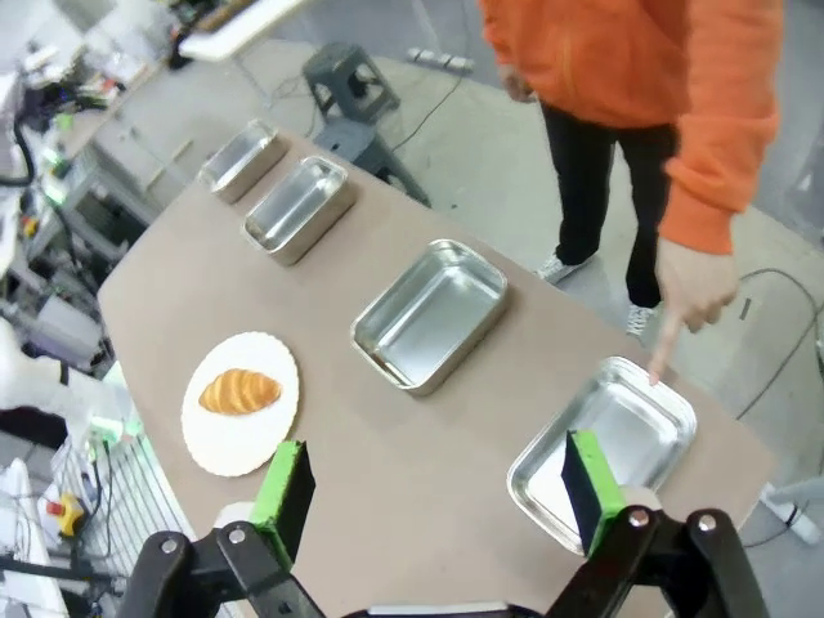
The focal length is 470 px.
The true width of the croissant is 2.6 inches.
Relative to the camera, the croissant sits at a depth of 24.0 inches.
